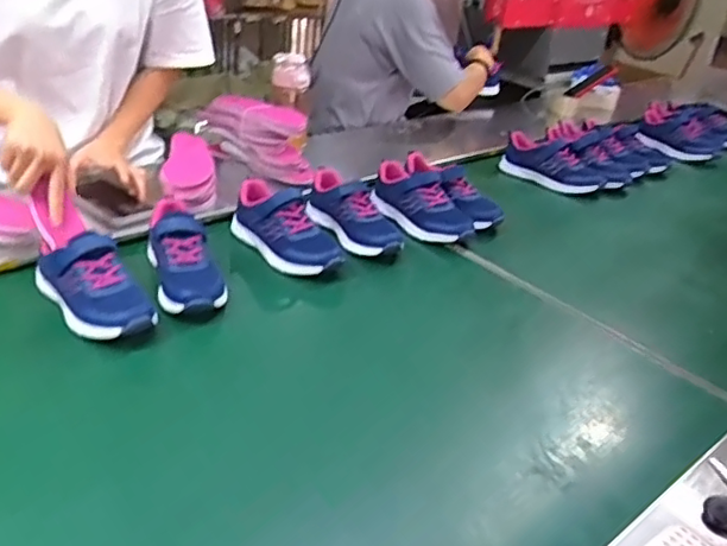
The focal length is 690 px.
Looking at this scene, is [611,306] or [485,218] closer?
[485,218]

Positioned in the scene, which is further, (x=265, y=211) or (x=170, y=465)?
(x=265, y=211)

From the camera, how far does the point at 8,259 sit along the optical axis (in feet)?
3.12

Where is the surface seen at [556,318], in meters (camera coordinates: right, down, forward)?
(0.258, 0.061, 0.922)

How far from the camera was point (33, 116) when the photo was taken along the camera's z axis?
90.2 centimetres

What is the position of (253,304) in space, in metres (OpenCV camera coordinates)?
(-0.152, 0.043, 0.951)

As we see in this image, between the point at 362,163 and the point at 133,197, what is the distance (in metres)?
0.76

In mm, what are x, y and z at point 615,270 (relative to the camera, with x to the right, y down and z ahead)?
(498, -6, 1360)

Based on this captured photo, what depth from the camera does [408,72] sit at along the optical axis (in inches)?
65.13

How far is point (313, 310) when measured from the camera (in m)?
0.93

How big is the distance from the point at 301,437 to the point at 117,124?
689 mm

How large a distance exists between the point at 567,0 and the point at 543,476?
5.907ft

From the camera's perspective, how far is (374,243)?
1.08 meters

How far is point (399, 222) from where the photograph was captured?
1200 mm

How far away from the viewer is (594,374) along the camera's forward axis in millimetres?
866

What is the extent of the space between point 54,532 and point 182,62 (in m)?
0.85

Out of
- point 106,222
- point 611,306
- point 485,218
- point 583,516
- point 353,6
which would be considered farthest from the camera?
point 353,6

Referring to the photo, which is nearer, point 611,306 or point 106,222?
point 106,222

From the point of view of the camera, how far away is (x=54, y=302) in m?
0.87

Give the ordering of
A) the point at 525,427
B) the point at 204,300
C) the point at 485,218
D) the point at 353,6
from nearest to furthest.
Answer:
the point at 525,427 → the point at 204,300 → the point at 485,218 → the point at 353,6

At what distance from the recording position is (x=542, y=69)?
2027 mm

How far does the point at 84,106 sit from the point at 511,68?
1.45 m

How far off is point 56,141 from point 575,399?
2.445 feet
